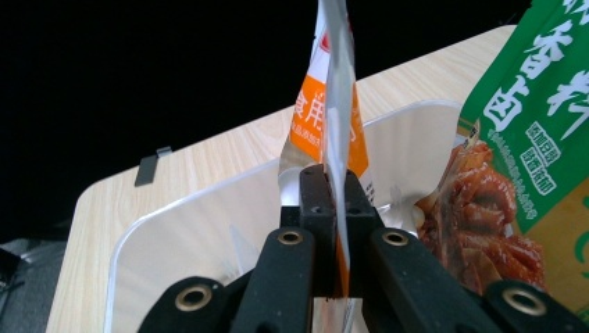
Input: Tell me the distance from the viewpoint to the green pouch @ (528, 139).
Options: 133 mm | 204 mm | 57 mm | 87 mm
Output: 133 mm
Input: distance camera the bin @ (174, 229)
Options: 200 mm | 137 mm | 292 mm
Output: 200 mm
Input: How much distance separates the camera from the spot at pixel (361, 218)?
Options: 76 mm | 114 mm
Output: 76 mm
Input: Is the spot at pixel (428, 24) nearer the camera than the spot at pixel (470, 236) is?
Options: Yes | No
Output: No
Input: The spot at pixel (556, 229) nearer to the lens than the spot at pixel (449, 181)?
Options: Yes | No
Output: Yes
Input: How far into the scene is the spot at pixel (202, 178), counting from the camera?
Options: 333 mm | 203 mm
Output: 333 mm
